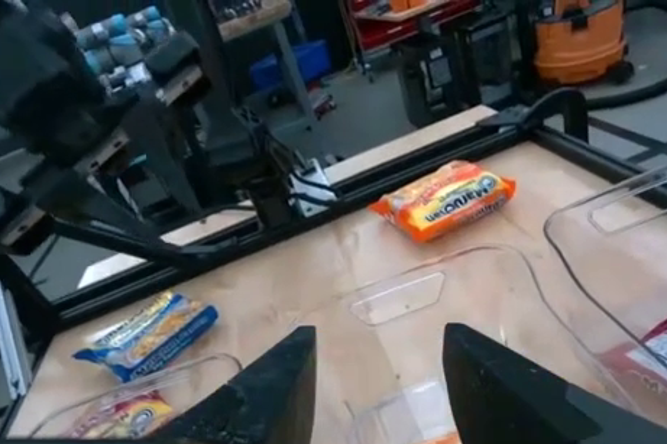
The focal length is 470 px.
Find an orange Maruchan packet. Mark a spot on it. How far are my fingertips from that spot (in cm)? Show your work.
Where the fingertips would meet: at (378, 342), depth ≈ 10.9 cm
Orange Maruchan packet: at (455, 195), depth ≈ 52.3 cm
Forward = object depth - fingertip depth = 52.3 - 10.9 = 41.4 cm
Right of the fingertips ≈ 12.6 cm
Down from the fingertips ≈ -9.3 cm
Straight-line distance = √(forward² + right² + down²) = √(41.4² + 12.6² + (-9.3)²) = 44.3 cm
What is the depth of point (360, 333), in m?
0.449
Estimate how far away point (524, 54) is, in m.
2.623
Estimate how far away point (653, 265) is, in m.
0.396
